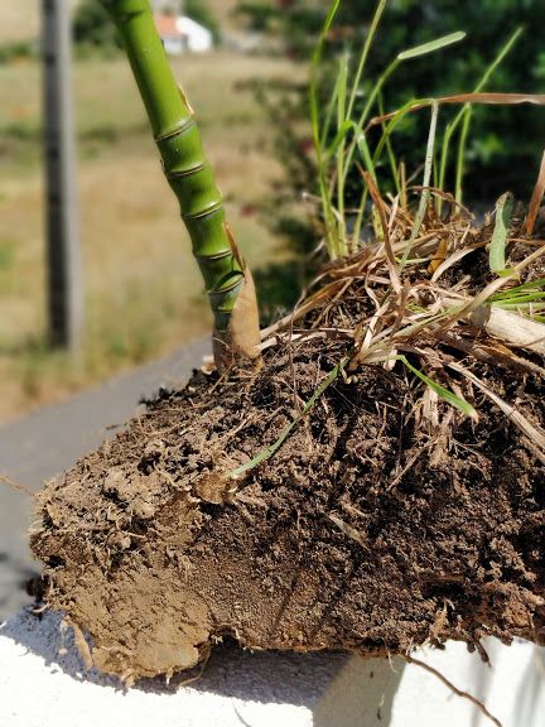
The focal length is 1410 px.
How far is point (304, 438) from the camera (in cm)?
55.1
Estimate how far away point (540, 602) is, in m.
0.541
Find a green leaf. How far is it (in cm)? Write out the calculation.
Position in the image: (290, 424)
Opposite edges: (234, 478), (348, 360)
Size in the image = √((348 − 234)² + (478 − 360)²) = 164 px
Actual size ≈ 6.3 cm
Depth = focal length × actual size ÷ size in the image = 1410 × 6.3 ÷ 164 = 54.2 cm
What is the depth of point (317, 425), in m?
0.554
